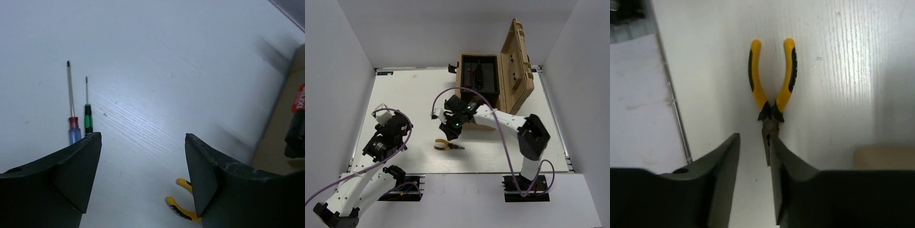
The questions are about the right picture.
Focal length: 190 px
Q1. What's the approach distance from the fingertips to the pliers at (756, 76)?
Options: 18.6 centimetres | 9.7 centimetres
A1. 9.7 centimetres

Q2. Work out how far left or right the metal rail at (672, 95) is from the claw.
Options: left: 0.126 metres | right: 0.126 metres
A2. left: 0.126 metres

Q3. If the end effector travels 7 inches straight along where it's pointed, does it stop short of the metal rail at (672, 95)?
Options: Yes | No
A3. No

